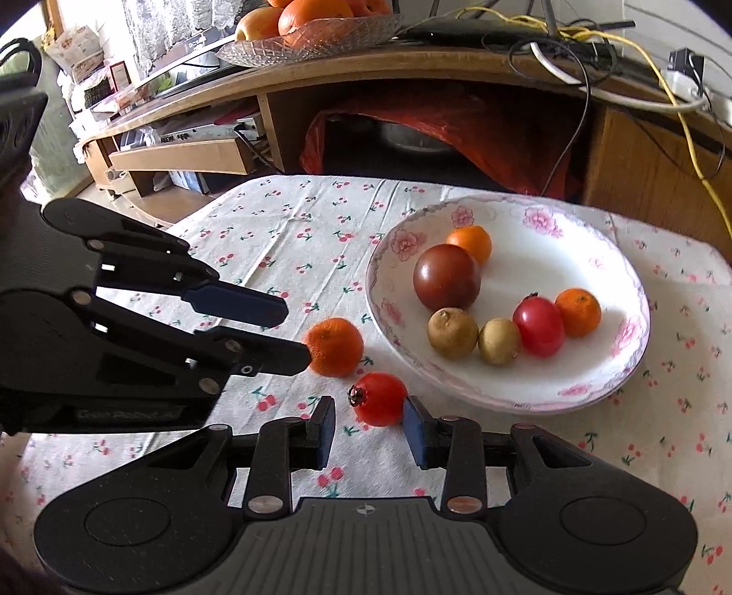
Q: Which one's further back, the loose cherry tomato at 379,398 or point 416,254?
A: point 416,254
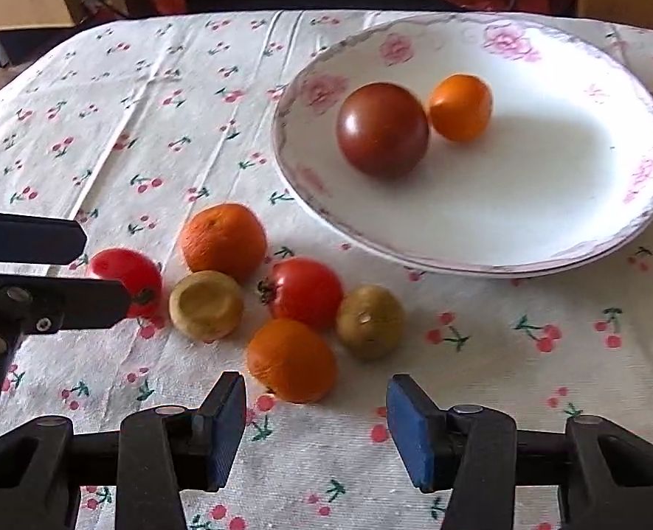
Q: Which one's further back, the flowered plate at 640,204 or the small orange at 459,108?
A: small orange
